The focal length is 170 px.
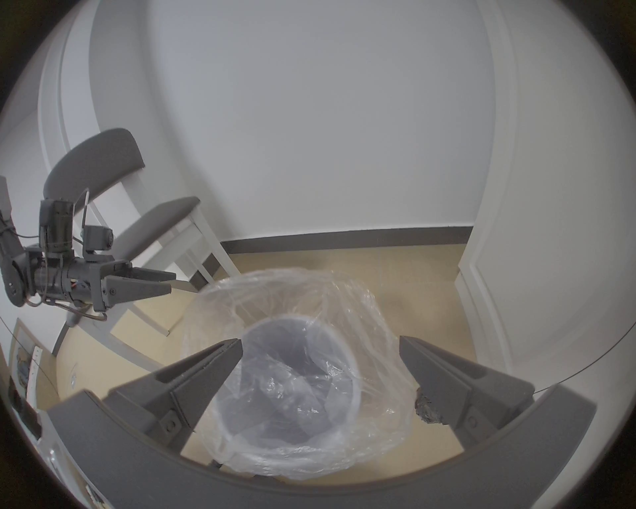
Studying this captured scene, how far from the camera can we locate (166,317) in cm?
64.0

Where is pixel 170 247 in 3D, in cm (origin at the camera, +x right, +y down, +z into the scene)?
(-31.6, -1.8, 29.3)

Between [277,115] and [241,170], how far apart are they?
9.91 inches

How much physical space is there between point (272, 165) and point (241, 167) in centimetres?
13.2

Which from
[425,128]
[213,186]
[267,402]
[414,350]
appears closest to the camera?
[414,350]

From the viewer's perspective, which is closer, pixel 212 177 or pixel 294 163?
pixel 294 163

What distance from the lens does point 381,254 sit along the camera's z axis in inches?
26.77

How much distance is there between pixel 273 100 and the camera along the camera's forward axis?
40.3 centimetres

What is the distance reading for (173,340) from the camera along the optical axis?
0.541 meters

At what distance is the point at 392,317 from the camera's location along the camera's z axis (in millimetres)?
476

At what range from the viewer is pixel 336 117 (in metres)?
0.418

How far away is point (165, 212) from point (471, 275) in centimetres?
75.4

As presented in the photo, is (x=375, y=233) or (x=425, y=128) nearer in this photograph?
(x=425, y=128)

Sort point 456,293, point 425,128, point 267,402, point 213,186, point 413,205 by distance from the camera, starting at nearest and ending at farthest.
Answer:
point 267,402 → point 425,128 → point 456,293 → point 413,205 → point 213,186

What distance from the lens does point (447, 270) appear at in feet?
1.763

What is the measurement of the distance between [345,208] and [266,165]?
329mm

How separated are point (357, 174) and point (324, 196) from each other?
0.144 meters

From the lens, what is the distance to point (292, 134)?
0.473 metres

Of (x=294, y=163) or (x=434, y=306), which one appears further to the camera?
(x=294, y=163)

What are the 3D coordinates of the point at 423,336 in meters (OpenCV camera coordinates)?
(0.294, 0.227, 0.406)

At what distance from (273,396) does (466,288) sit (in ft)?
1.843

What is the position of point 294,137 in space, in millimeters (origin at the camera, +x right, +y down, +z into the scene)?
(-78, -376, 480)

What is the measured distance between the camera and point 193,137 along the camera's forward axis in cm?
50.0
